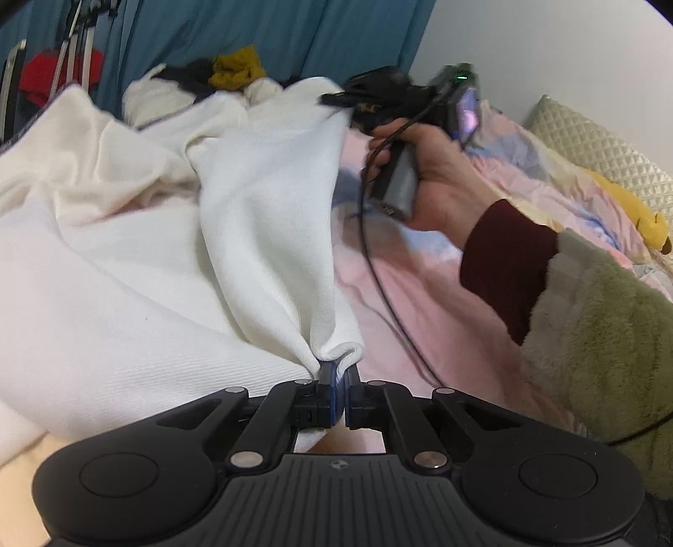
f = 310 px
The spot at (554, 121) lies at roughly 105.8 centimeters from the camera.
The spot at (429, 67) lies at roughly 158.9 centimeters from the camera.
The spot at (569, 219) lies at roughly 65.8 centimeters from the camera.
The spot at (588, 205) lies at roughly 75.7 centimeters from the camera.
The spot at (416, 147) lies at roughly 26.2 centimeters from the camera.
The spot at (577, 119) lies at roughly 97.4 centimeters from the camera.
